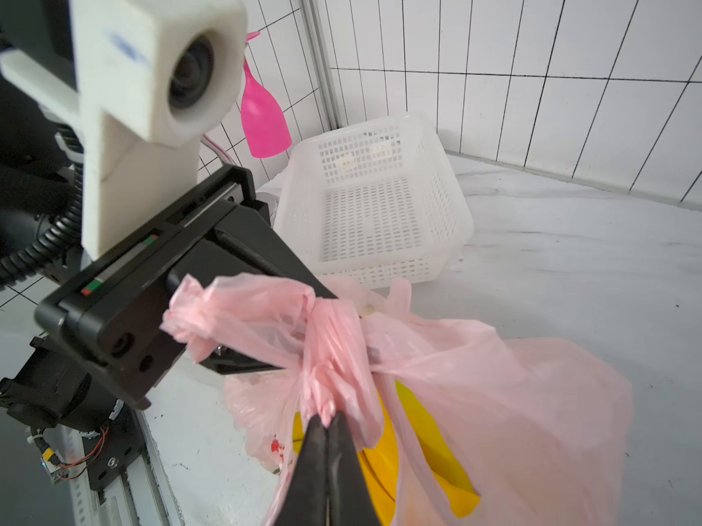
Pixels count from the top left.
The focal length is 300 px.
- Could you check which is nearer to the camera, the spot at pixel (611, 36) or the spot at pixel (106, 482)?
= spot at pixel (106, 482)
- Could you check which is nearer to the camera, the spot at pixel (81, 385) or the spot at pixel (615, 215)?
= spot at pixel (81, 385)
- Could you check which is nearer to the camera, the spot at pixel (648, 409) or the spot at pixel (322, 80)?
= spot at pixel (648, 409)
